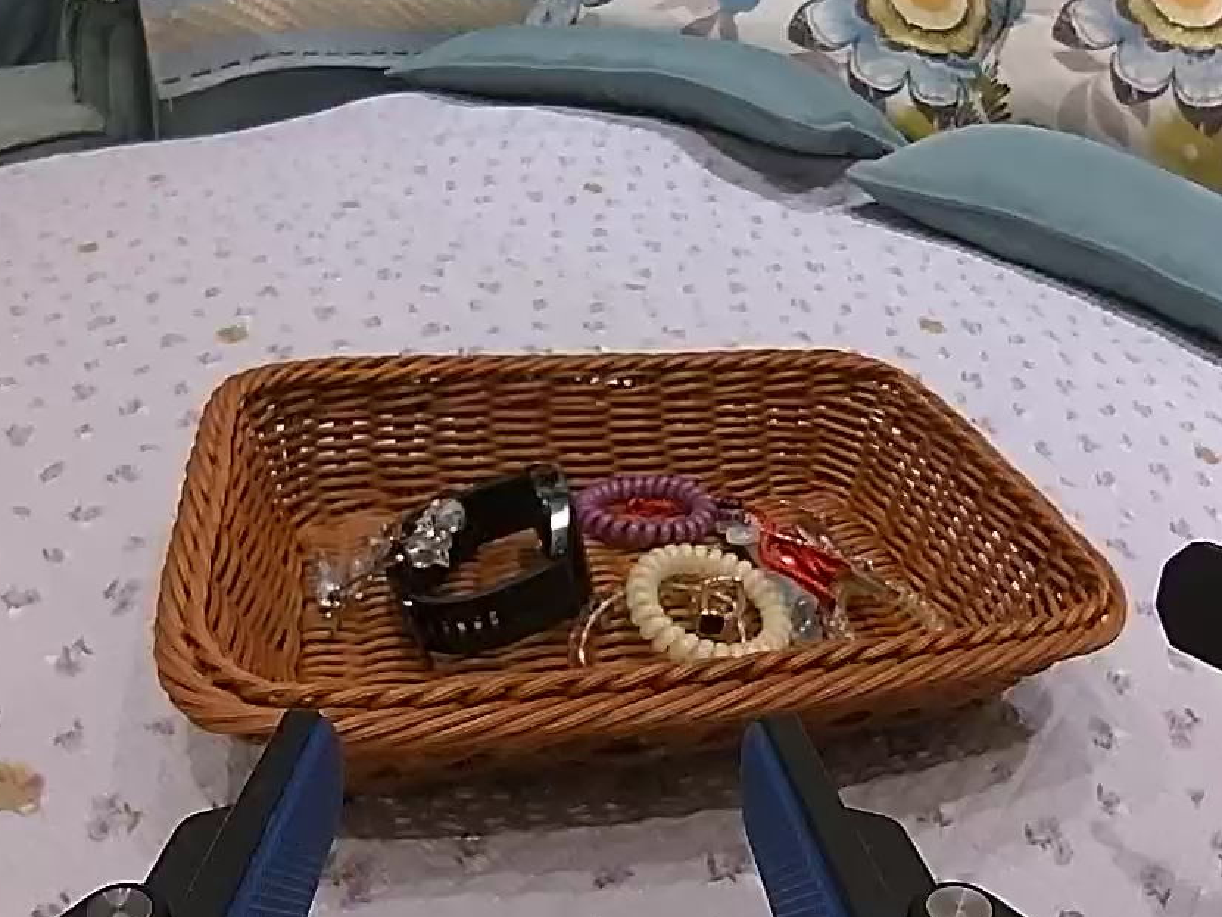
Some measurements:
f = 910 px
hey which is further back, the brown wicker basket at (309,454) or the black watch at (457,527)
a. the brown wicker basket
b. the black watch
a
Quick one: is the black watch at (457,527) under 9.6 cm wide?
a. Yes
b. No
a
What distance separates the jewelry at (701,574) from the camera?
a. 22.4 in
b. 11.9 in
b
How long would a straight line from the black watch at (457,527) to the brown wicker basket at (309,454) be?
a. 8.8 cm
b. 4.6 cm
a
